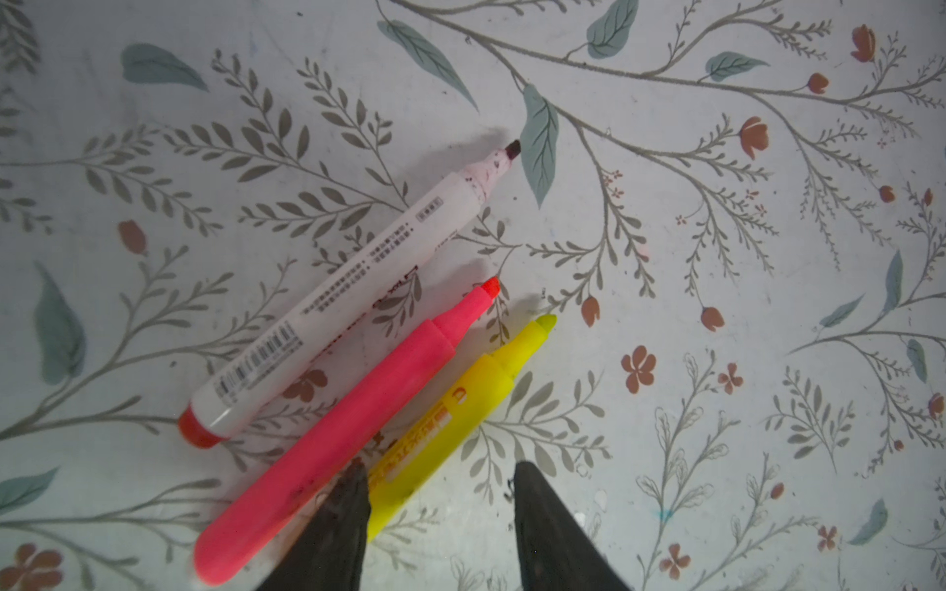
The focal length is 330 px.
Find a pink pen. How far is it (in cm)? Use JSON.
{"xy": [349, 425], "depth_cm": 10.2}
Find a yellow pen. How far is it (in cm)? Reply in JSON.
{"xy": [451, 414], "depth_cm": 10.7}
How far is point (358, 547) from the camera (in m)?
0.083
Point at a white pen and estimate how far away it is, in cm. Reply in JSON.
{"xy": [332, 316], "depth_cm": 9.6}
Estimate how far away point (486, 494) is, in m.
0.123
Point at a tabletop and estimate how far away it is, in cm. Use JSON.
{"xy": [717, 358], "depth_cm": 14.0}
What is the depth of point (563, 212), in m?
0.125
